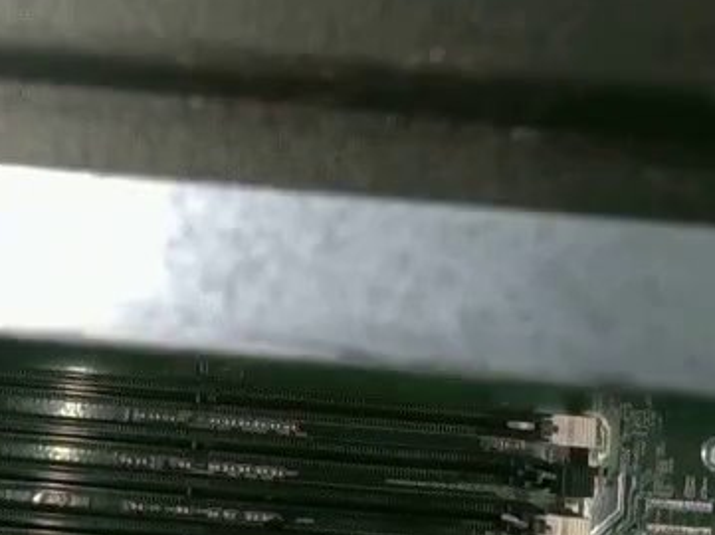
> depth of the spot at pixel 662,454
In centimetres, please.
About 18.2 centimetres
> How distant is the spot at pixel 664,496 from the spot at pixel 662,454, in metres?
About 0.009 metres
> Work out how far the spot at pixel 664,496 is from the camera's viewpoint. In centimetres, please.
About 18.1 centimetres
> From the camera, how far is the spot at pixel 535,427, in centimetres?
About 17.2 centimetres
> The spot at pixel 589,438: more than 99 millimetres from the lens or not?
Yep
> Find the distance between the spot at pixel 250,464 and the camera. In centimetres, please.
About 17.1 centimetres
